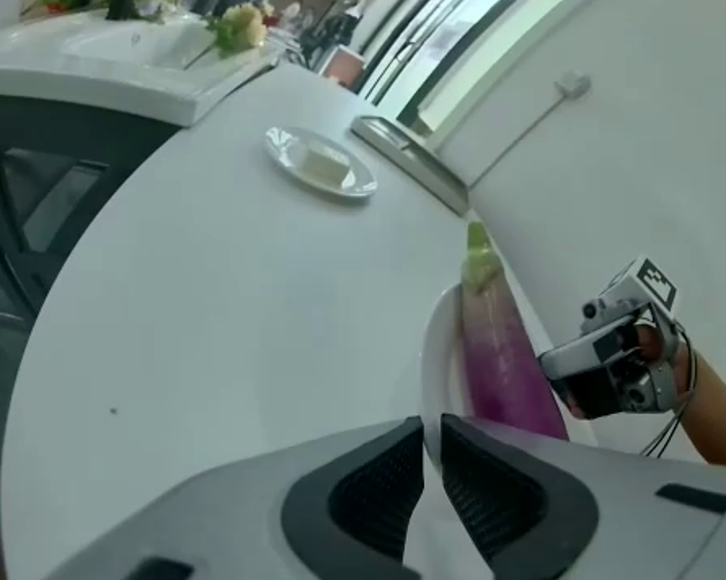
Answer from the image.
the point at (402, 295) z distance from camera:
9.5 in
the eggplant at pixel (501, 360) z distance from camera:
4.7 in
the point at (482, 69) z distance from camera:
45.0 in
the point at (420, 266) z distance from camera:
11.4 in
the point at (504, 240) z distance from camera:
25.6 in
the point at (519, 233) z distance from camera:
24.1 in
